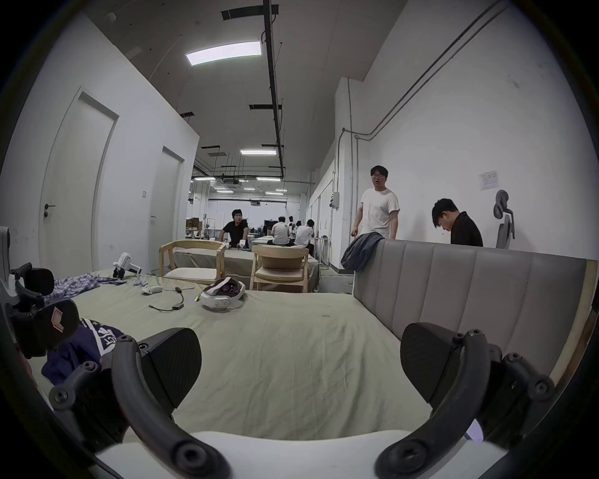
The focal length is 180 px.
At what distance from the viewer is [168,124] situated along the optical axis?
2.231 metres

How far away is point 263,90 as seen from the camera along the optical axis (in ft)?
13.623

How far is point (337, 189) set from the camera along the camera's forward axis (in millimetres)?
4337

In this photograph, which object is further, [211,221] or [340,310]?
[211,221]

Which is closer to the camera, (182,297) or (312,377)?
(312,377)

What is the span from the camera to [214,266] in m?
2.039

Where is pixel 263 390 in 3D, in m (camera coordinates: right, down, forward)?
(-0.086, 0.361, 0.320)

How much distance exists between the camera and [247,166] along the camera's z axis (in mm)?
7684

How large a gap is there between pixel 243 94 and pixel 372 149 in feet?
14.298

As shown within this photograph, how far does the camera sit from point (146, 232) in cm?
227.4

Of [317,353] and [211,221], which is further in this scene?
[211,221]

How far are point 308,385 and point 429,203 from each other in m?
2.460

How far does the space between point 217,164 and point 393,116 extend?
25.924 feet

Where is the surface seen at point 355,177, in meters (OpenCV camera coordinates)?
(1.295, -1.438, 3.791)

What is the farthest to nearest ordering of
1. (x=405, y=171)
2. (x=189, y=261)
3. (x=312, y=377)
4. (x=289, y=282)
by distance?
1. (x=405, y=171)
2. (x=189, y=261)
3. (x=289, y=282)
4. (x=312, y=377)

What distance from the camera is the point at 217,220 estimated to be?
702.6 centimetres

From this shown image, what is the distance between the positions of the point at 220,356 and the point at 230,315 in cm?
28.9

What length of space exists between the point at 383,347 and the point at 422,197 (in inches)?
90.91

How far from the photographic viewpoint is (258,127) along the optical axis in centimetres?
597.0

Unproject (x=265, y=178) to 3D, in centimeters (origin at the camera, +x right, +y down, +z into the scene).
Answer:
(-143.8, -261.2, 718.9)

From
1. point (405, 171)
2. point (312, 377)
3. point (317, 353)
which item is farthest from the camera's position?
point (405, 171)

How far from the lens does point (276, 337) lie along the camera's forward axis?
57.1cm

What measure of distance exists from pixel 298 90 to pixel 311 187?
4.074 metres
